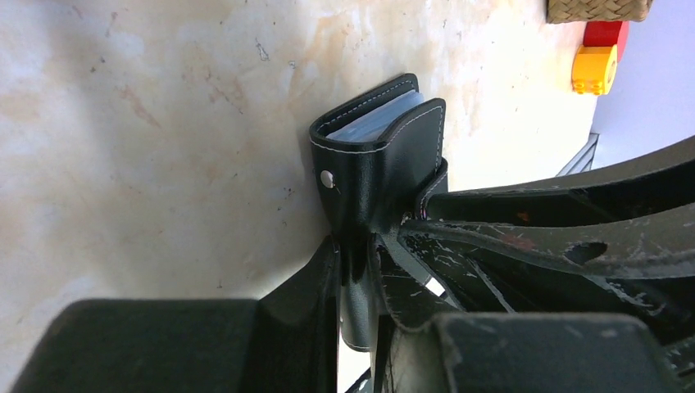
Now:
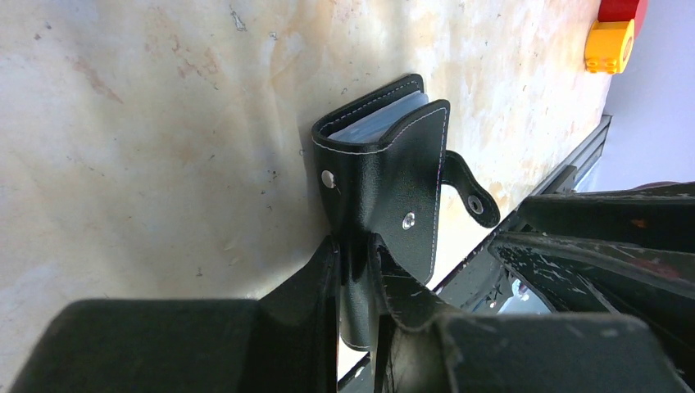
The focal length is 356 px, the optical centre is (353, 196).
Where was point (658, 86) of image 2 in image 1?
[641, 106]
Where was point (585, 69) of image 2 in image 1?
[573, 90]
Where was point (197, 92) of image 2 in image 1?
[225, 116]
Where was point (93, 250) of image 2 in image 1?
[127, 262]
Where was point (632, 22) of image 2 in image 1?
[615, 47]
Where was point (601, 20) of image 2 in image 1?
[586, 45]
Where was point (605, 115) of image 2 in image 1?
[592, 134]
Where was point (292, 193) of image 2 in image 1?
[305, 209]
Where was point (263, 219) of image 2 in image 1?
[278, 234]
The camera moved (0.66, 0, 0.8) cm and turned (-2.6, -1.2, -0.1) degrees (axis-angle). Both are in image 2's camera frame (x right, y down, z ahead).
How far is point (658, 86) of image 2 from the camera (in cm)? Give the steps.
In image 1: (641, 106)
Lens distortion: small
With the camera's turn undone = (641, 106) rotated by (2.6, 1.2, 0.1) degrees = (658, 87)
Parallax in y = 87 − 86 = 1 px, too small to triangulate
Depth ≈ 52.6 cm
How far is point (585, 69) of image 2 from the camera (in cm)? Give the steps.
In image 1: (573, 90)
Lens distortion: small
With the camera's turn undone = (573, 90) rotated by (2.6, 1.2, 0.1) degrees = (587, 71)
Parallax in x = 587 − 585 = 2 px, too small to triangulate
Depth ≈ 38.8 cm
